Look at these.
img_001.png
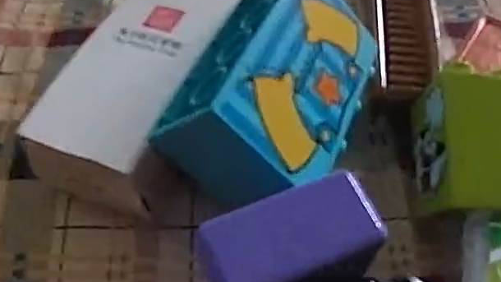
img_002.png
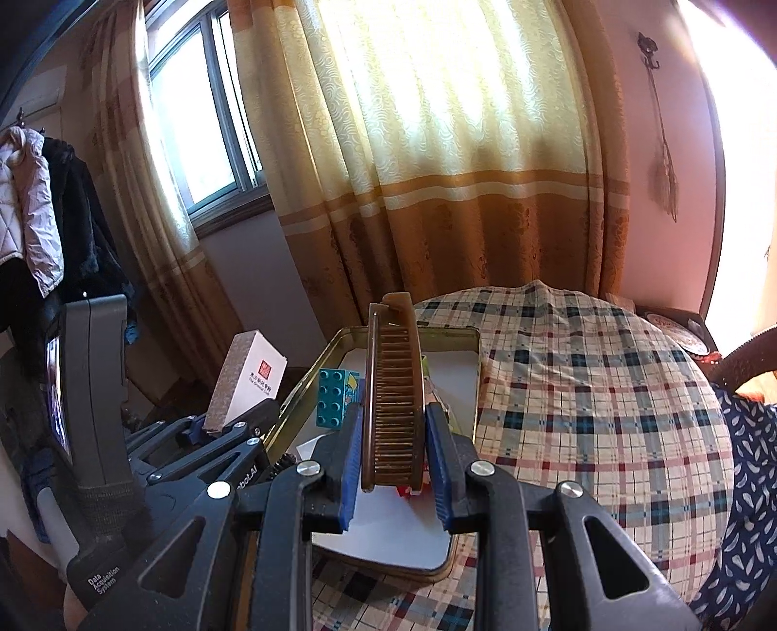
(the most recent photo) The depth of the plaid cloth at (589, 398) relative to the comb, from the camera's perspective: farther.
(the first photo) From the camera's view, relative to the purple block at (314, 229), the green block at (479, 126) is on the right.
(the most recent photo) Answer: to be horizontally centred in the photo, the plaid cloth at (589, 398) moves left.
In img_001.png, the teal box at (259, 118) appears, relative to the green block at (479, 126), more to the left.
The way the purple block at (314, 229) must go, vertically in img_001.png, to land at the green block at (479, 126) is up.
